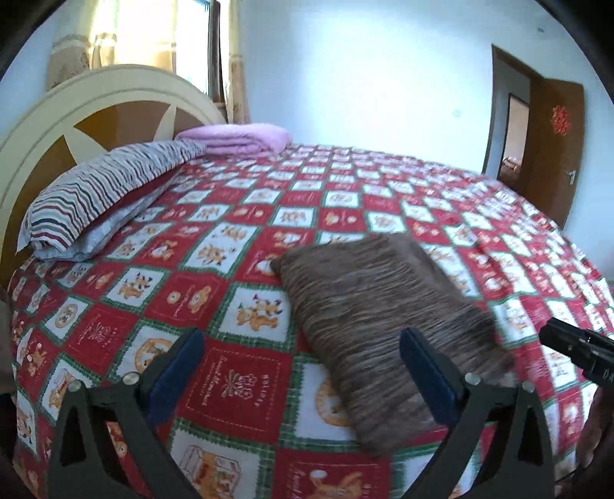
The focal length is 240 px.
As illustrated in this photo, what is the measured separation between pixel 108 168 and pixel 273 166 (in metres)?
0.564

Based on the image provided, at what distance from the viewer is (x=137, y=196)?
441mm

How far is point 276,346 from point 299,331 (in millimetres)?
31

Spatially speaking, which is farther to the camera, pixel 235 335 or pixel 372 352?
pixel 235 335

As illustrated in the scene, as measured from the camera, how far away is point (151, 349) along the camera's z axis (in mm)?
197

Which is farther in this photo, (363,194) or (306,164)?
(306,164)

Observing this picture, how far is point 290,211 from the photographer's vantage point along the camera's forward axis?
486 mm

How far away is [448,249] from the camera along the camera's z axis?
1.261 feet

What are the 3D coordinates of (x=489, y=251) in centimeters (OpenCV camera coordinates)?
(39.6, -1.9, 37.4)

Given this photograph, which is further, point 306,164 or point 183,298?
point 306,164

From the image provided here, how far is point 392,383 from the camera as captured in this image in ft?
0.516

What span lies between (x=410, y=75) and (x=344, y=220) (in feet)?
6.969

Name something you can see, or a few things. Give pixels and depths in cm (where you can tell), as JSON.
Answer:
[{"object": "bright curtained window", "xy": [153, 34]}, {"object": "open brown door", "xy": [553, 146]}, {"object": "striped pillow", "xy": [107, 188], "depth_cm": 34.1}, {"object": "folded pink blanket", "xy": [238, 139], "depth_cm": 91.1}, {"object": "folded brown striped cloth", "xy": [383, 307], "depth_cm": 22.2}]

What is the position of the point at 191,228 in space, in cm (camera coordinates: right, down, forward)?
(-21.1, -6.3, 41.7)

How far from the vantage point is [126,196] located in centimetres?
39.7

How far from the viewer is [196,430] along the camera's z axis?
0.140 meters

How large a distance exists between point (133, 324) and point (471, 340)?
1.247ft

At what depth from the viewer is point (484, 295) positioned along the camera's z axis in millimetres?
277
